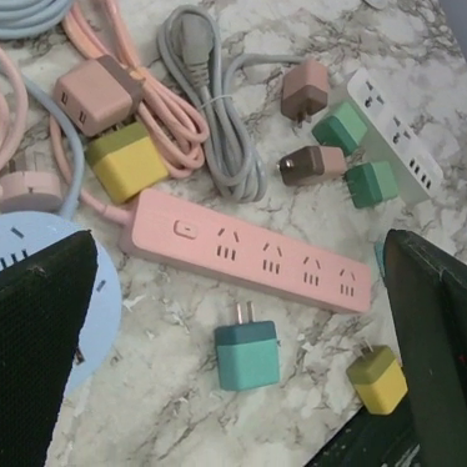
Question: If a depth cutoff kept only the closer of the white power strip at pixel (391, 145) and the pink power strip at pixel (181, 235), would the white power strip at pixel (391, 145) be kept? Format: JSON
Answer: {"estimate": "no"}

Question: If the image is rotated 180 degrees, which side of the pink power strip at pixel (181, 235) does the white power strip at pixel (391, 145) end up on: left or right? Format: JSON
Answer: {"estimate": "left"}

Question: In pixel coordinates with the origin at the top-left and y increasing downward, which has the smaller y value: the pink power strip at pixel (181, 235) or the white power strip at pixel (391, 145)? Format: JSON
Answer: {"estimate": "the white power strip"}

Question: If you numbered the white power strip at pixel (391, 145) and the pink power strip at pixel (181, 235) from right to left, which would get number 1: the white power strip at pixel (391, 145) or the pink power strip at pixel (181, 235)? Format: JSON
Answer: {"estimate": "the white power strip"}

